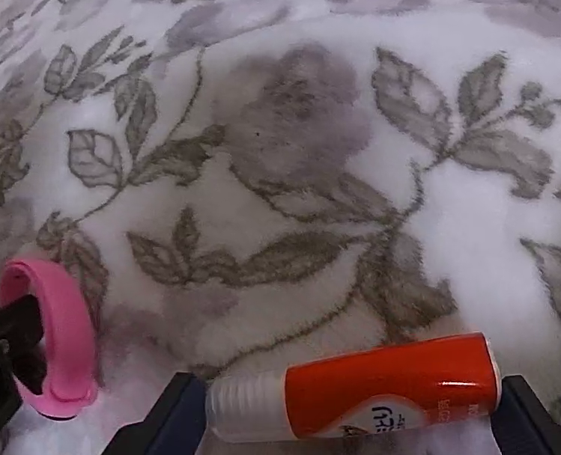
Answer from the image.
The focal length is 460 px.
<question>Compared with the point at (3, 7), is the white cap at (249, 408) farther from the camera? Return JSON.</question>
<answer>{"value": false}</answer>
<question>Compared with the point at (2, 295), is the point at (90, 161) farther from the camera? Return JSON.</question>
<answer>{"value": true}</answer>
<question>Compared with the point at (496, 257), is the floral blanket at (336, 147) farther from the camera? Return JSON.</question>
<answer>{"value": true}</answer>
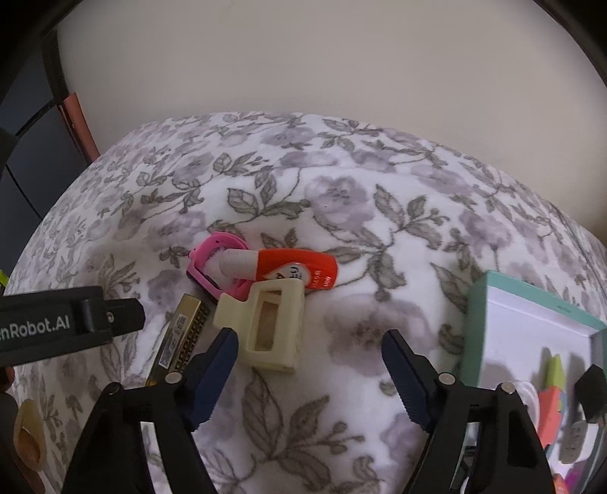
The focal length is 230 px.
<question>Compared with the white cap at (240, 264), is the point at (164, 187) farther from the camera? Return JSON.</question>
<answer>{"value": true}</answer>
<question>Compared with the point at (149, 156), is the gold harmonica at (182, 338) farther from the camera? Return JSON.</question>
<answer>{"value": false}</answer>
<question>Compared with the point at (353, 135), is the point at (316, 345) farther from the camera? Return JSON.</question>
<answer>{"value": false}</answer>
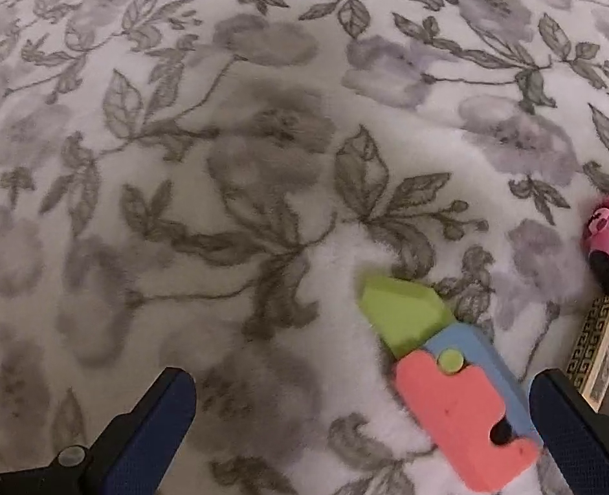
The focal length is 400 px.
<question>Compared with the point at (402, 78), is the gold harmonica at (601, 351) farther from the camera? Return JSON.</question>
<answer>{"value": false}</answer>
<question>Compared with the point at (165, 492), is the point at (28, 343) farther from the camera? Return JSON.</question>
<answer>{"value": true}</answer>
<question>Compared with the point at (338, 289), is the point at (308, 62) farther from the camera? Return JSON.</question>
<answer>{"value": true}</answer>
